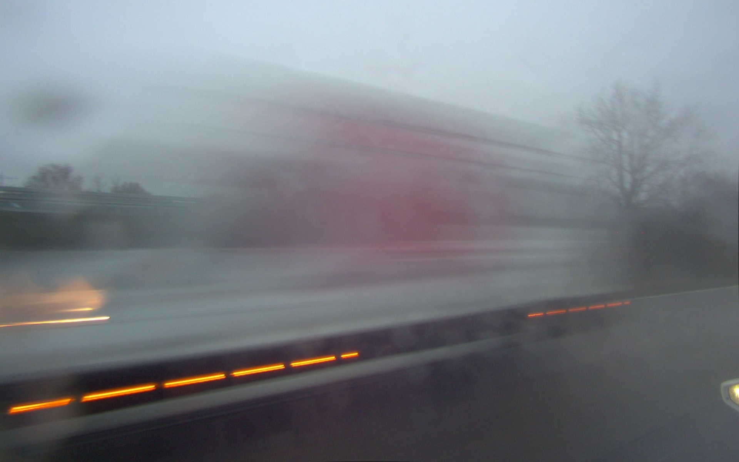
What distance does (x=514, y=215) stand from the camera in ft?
12.5

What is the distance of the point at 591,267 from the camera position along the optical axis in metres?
4.46

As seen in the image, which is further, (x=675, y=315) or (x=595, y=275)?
(x=675, y=315)

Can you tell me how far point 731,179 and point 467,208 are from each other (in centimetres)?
3567

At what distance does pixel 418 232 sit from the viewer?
3241mm

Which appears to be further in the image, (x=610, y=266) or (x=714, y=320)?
(x=714, y=320)

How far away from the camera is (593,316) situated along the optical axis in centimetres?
436

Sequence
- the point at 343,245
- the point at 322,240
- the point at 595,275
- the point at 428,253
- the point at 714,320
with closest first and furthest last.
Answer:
the point at 343,245
the point at 322,240
the point at 428,253
the point at 595,275
the point at 714,320

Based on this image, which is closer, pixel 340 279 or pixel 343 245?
pixel 343 245

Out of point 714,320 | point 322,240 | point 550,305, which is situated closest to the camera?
point 322,240

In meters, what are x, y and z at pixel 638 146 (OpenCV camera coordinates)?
(3.67, -1.15, 5.21)

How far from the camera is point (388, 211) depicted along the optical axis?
151 inches

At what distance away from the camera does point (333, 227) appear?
2871 millimetres

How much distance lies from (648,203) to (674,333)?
2213mm

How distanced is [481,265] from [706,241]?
27356mm

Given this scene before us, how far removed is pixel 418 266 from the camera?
318 centimetres

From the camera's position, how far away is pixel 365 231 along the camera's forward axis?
4.10 metres

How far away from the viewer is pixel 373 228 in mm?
4135

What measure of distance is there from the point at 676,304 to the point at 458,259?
8.05 metres

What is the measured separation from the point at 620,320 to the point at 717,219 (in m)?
30.3

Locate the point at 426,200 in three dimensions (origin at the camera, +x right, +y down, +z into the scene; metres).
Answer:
(0.47, -0.28, 3.30)

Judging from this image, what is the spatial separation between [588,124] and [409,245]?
2825 millimetres

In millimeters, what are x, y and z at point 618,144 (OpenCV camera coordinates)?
(3200, -1112, 4918)
